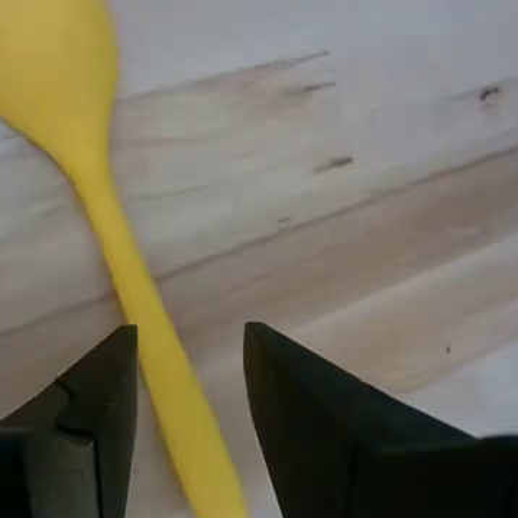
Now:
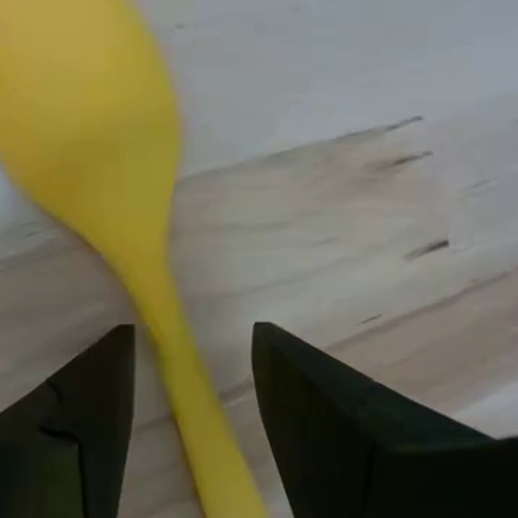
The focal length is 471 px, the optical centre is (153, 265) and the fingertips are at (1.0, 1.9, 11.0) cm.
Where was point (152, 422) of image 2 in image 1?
[92, 301]
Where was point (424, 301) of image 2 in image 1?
[330, 208]
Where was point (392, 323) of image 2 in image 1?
[302, 226]
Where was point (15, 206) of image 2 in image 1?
out of view
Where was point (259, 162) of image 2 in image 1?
[187, 86]
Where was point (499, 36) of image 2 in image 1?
out of view
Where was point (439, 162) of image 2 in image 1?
[341, 91]
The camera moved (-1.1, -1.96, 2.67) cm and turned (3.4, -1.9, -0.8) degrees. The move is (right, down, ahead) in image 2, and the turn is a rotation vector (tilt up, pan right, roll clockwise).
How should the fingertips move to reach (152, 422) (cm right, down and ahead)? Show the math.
Same point in image 1: (92, 301)
Lens distortion: small
With the camera's turn undone = (92, 301) rotated by (-3.4, 1.9, 0.8) degrees = (107, 328)
Parallax in y = 328 - 422 = -94 px
Pixels from centre = 328 - 265 = 63 px
Depth = (focal length * move down - pixels from centre * move ahead) / parallax = (471 * (-1.96) - 63 * 2.67) / (-94) = (-923.16 - 168.21) / (-94) = -1091.37 / (-94) = 11.6 cm
Right of the camera = (x - centre x) * depth / focal length = (152 - 153) * 11.6 / 471 = 0.0 cm
Down from the camera = (y - centre y) * depth / focal length = (422 - 265) * 11.6 / 471 = 3.9 cm
Offset = (right, down, depth) - fingertips = (0.0, 3.9, 11.6) - (1.0, 1.9, 11.0) = (-1.0, 2.0, 0.6) cm
Is that point where the fingertips would close? no
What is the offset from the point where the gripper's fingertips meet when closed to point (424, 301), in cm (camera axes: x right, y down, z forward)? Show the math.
Same point in image 1: (330, 208)
Lens distortion: small
With the camera's turn undone = (330, 208) rotated by (-3.4, 1.9, 0.8) degrees = (348, 238)
Parallax in x = 348 - 424 = -76 px
Pixels from centre = 348 - 153 = 195 px
Depth = (focal length * move right - pixels from centre * move ahead) / parallax = (471 * (-1.1) - 195 * 2.67) / (-76) = (-518.1 - 520.65) / (-76) = -1038.75 / (-76) = 13.7 cm
Right of the camera = (x - centre x) * depth / focal length = (424 - 153) * 13.7 / 471 = 7.9 cm
Down from the camera = (y - centre y) * depth / focal length = (301 - 265) * 13.7 / 471 = 1.0 cm
Offset = (right, down, depth) - fingertips = (7.9, 1.0, 13.7) - (1.0, 1.9, 11.0) = (6.9, -0.9, 2.7) cm
Is that point where the fingertips would close? no
